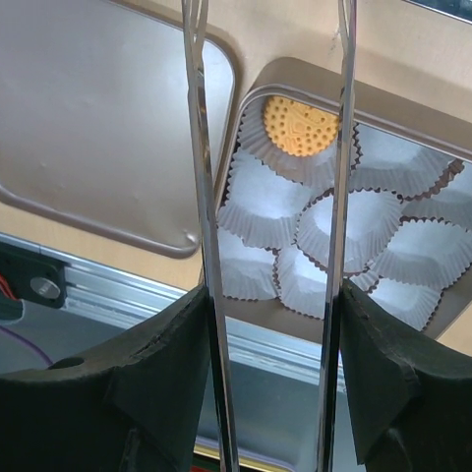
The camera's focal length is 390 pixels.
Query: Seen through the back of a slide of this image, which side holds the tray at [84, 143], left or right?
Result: Right.
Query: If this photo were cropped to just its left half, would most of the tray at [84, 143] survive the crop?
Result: Yes.
